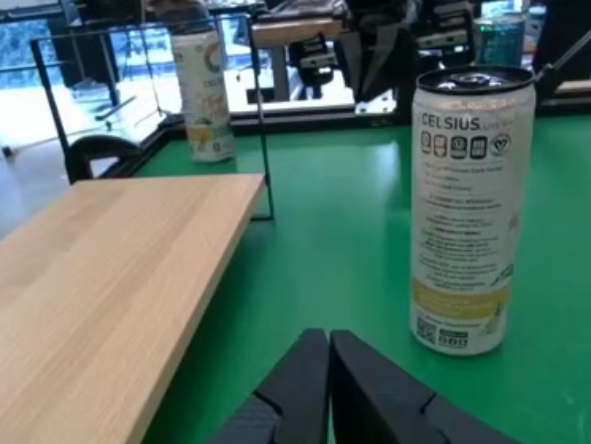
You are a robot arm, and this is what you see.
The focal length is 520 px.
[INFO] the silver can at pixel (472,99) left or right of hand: right
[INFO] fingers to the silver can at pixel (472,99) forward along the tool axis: 15.3 cm
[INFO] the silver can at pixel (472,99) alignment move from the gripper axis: 8.0 cm right, then 4.5 cm up
